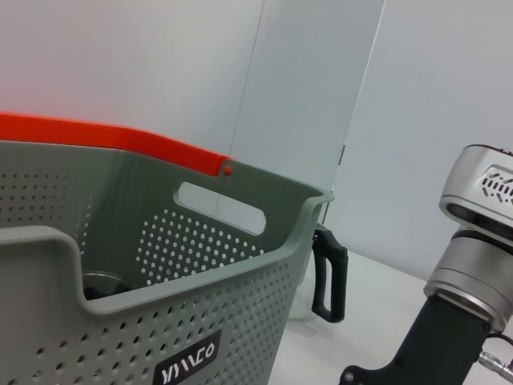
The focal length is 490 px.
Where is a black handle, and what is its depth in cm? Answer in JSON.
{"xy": [326, 248], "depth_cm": 58.3}
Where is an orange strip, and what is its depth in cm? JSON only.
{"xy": [18, 127], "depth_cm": 42.2}
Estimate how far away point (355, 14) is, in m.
0.88
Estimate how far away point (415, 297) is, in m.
0.80
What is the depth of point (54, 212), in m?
0.47
